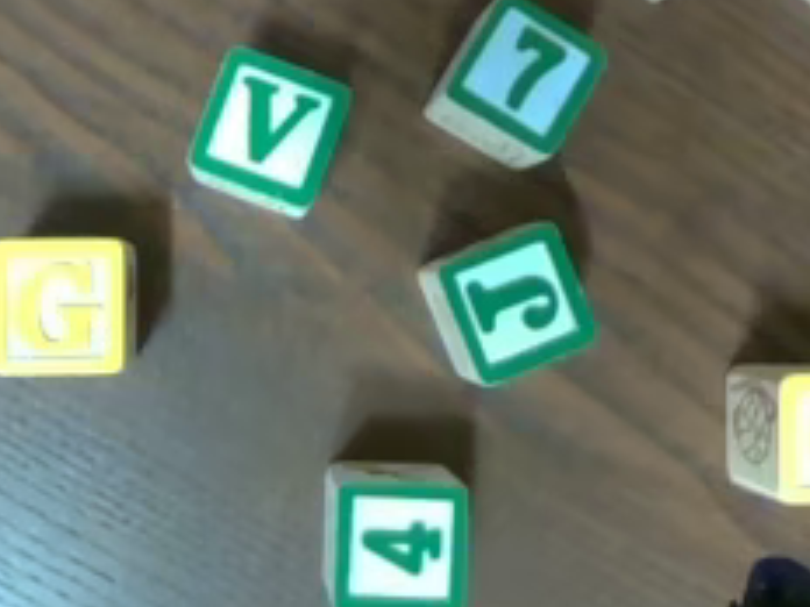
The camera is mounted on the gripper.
**Question:** The green-faced letter cube at (504,291) width? In inches, please.
**Answer:** 1.3

**Question:** Depth of the yellow-faced cube at (61,277) from the viewer? In inches, please.
**Answer:** 10.0

**Question:** How far from the green-faced letter cube at (504,291) is the yellow-faced cube at (61,277)? In inches, please.
**Answer:** 3.9

